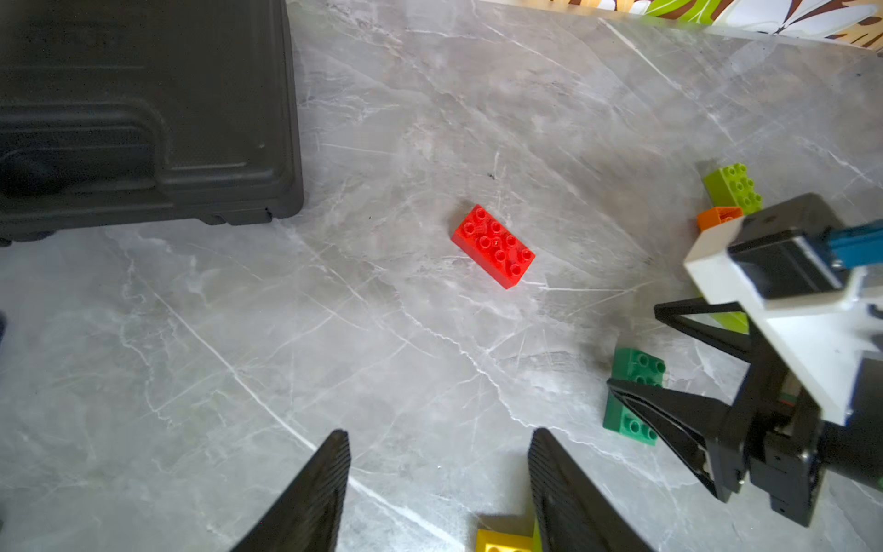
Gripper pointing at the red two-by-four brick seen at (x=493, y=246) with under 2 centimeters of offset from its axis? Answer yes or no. no
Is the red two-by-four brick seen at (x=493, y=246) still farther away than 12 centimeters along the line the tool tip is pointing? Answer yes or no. yes
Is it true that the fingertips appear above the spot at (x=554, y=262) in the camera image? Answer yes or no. no
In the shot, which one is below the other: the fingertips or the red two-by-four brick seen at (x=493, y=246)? the fingertips
